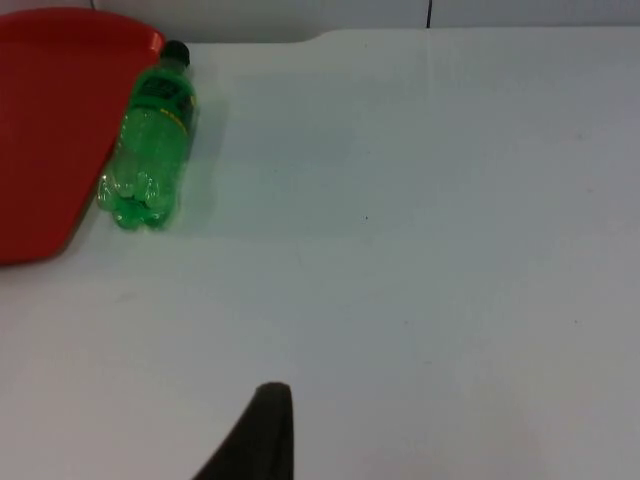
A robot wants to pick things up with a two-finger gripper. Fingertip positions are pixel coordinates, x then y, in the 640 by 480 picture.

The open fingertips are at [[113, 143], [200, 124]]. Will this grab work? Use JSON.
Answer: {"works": true}

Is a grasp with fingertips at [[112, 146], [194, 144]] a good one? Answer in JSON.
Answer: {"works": true}

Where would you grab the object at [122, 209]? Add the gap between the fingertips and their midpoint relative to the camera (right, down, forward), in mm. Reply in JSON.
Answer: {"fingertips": [[109, 143], [198, 145]], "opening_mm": 82, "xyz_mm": [-151, -104, 561]}

